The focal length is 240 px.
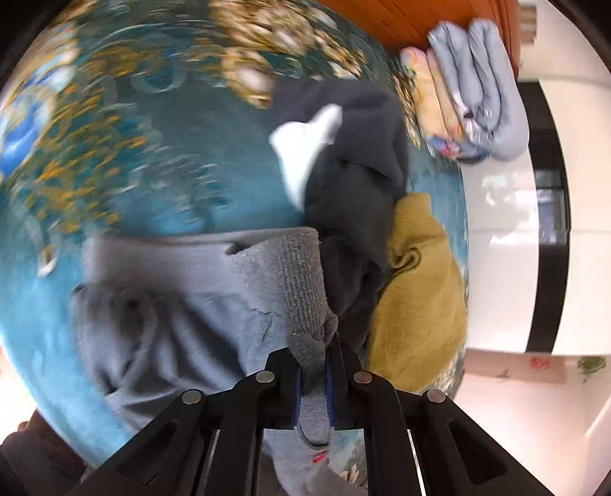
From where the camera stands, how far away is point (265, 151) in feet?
0.878

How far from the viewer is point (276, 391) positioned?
0.072 metres

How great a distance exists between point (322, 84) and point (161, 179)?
226 millimetres

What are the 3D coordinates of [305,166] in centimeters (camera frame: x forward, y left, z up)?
(26.0, 0.1, 9.3)

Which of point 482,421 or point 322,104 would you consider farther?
point 482,421

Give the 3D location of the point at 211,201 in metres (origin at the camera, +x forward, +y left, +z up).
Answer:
(0.220, 0.092, 0.047)

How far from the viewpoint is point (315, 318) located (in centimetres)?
9.7

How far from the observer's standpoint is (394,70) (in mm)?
589

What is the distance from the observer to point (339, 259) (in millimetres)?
258

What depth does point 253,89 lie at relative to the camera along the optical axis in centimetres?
25.8

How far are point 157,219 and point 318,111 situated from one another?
20.9cm

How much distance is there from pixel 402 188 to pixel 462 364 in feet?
5.391

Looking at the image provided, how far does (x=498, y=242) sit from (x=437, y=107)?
115.9cm

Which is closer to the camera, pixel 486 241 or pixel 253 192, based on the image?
pixel 253 192

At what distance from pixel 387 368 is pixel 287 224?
0.288 m

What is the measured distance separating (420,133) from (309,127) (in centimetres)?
62.2

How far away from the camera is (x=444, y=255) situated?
0.303 metres

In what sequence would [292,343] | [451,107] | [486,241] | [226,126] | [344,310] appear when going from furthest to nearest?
[486,241] → [451,107] → [344,310] → [226,126] → [292,343]

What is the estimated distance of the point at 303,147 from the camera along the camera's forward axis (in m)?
0.254

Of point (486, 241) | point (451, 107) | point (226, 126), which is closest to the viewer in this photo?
point (226, 126)

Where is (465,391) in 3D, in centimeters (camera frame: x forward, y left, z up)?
(194.7, -188.9, -164.6)

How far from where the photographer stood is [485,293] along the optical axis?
1.362m
